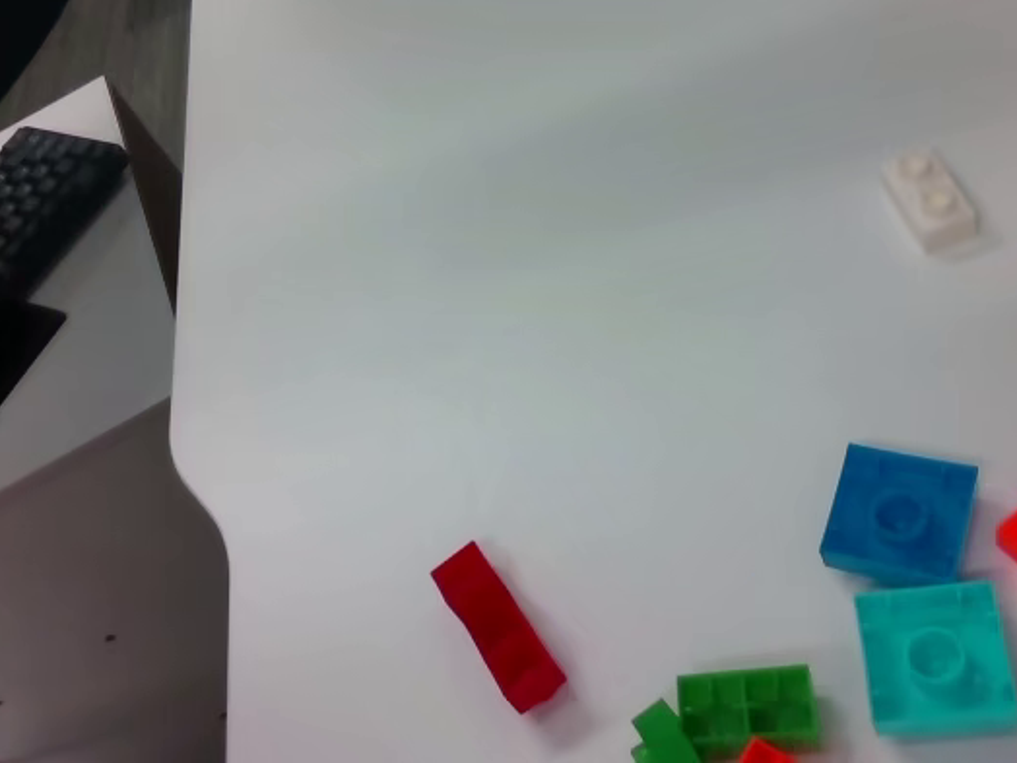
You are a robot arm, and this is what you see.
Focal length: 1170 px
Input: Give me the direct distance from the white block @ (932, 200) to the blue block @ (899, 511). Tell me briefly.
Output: Just about 4.0 inches.
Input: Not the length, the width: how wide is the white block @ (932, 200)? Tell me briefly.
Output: Somewhere near 0.7 inches.
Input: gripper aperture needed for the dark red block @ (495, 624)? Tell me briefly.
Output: Roughly 0.6 inches.
